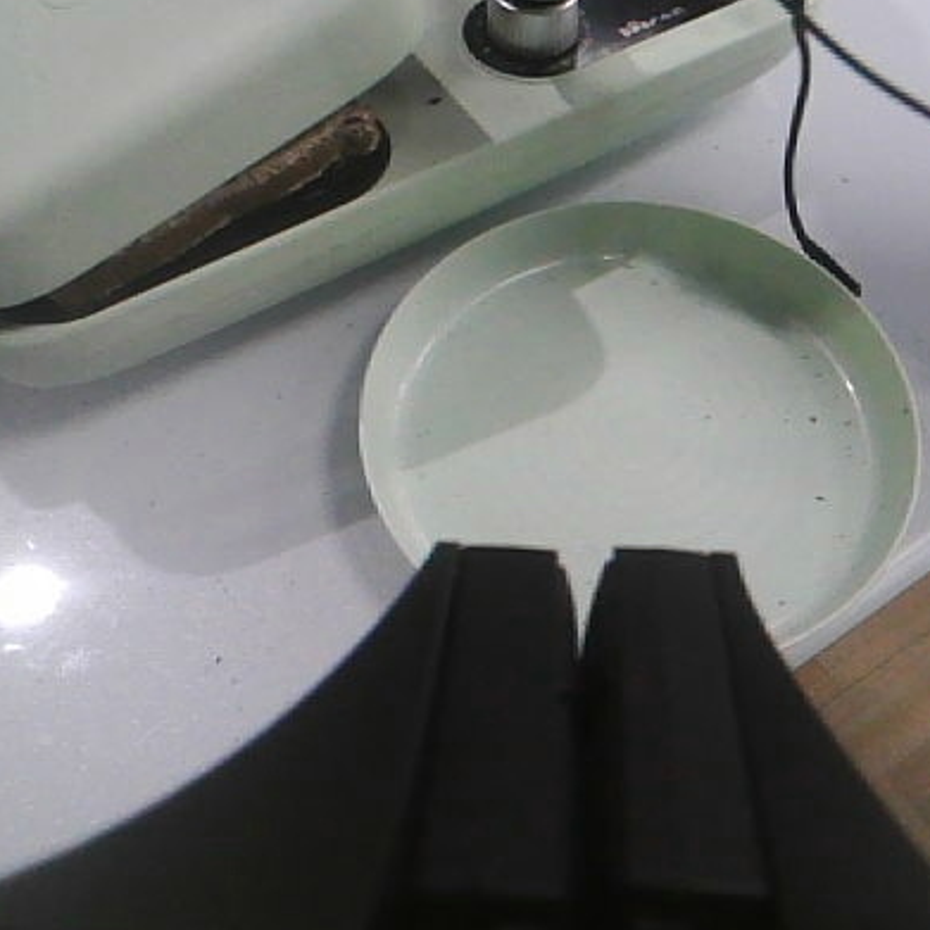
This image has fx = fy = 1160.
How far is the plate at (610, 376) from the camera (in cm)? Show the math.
Real span ≈ 18.4 cm
Edge pixels: (375, 353), (918, 465)
Apparent span = √((918 − 375)² + (465 − 353)²) = 554 px
Distance from the camera = focal length × real span / apparent span = 1160 × 18.4 / 554 = 38.5 cm
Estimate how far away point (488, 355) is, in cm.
41.2
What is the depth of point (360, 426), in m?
0.372
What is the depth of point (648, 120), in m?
0.443
